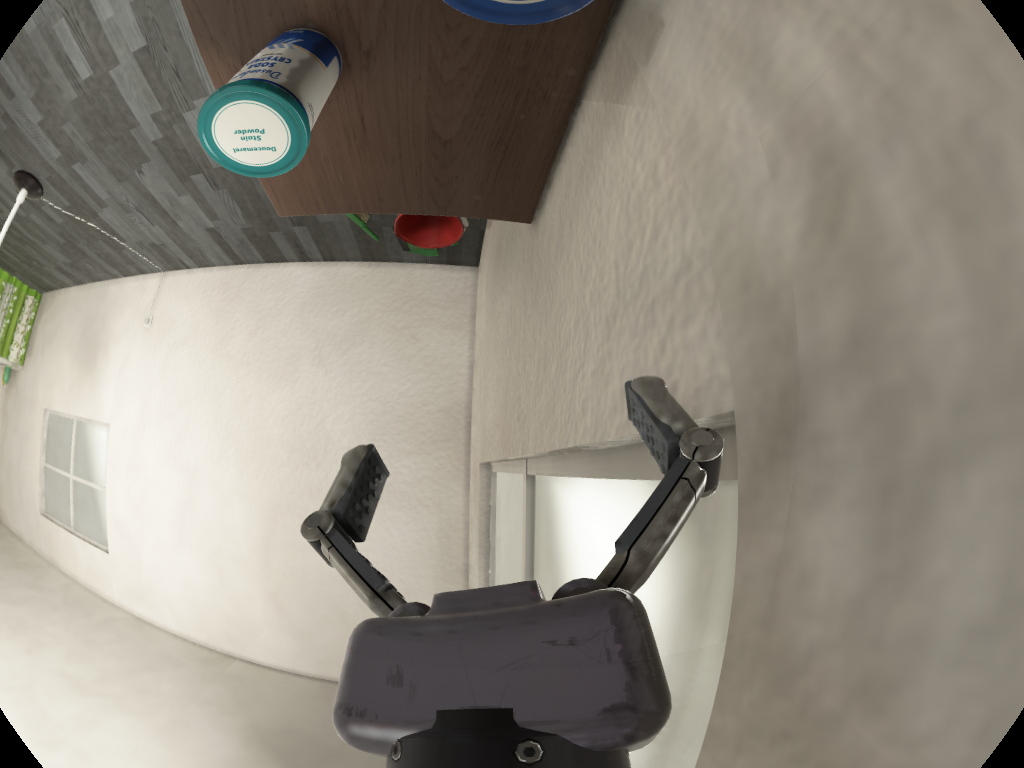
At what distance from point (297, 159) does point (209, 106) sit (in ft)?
0.326

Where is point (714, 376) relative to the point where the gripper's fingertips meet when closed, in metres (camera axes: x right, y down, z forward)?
(0.090, -0.020, 0.009)

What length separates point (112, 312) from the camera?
5.156 feet

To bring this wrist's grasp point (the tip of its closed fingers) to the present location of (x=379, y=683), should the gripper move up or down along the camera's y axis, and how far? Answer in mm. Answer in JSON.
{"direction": "down", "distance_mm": 31}

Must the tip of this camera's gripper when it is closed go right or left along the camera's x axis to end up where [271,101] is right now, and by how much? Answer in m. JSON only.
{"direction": "left", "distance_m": 0.175}

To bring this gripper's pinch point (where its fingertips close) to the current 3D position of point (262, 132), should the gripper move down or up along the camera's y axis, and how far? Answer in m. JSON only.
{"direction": "up", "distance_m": 0.222}

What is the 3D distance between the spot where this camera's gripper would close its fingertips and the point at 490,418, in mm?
865

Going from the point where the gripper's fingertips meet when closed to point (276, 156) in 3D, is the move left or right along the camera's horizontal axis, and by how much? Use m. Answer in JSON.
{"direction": "left", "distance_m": 0.201}

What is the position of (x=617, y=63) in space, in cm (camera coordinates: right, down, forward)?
(8.7, -26.4, 21.0)

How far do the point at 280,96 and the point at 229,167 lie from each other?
0.105 meters

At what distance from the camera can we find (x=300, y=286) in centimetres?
190.2

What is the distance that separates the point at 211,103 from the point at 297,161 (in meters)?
0.101

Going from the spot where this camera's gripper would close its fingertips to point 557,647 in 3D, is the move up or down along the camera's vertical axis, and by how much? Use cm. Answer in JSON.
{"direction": "down", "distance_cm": 2.2}

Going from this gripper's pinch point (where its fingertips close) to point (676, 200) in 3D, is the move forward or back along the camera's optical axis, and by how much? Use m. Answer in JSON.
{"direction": "forward", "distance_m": 0.033}

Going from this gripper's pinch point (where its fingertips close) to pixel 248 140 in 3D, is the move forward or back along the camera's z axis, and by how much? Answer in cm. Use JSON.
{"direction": "forward", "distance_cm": 7.3}

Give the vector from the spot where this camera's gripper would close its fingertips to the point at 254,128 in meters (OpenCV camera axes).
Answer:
(-0.204, -0.224, 0.064)

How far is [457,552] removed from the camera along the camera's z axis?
5.687 ft

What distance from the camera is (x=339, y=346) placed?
1868mm

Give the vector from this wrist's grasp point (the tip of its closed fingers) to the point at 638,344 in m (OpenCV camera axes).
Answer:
(0.080, -0.040, 0.078)

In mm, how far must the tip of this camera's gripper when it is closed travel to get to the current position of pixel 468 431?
1789
